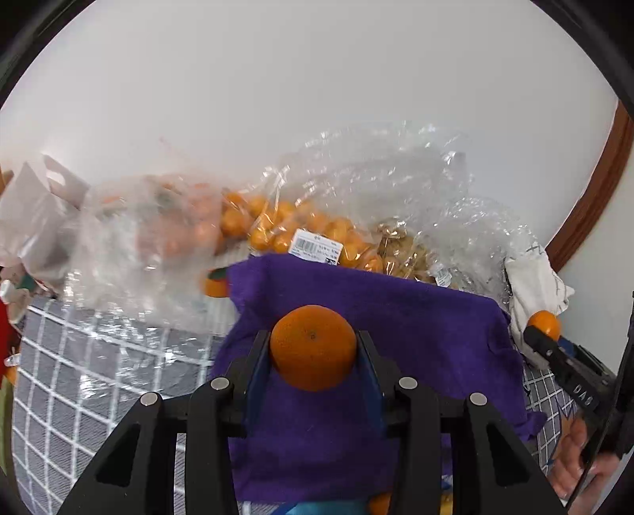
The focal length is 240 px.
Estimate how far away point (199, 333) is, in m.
0.202
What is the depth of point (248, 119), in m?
0.257
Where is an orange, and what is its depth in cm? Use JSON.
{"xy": [313, 342], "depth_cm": 10.1}
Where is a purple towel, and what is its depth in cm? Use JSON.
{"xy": [313, 446], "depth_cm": 16.2}
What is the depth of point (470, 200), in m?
0.296
